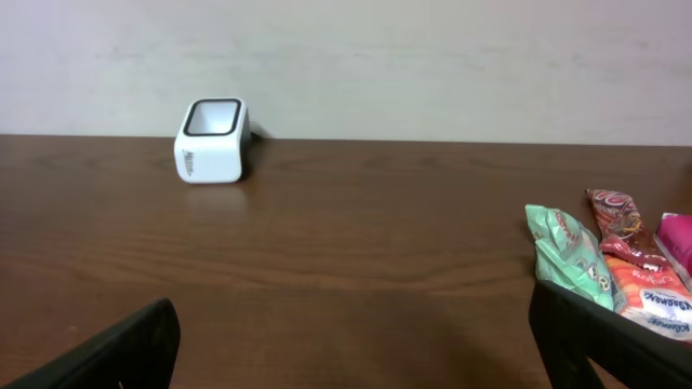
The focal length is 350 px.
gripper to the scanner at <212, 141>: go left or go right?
Left.
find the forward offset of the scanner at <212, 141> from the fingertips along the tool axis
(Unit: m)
About 0.367 metres.
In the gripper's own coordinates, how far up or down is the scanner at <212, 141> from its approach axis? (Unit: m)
0.055 metres down.
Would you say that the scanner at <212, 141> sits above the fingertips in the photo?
Yes.
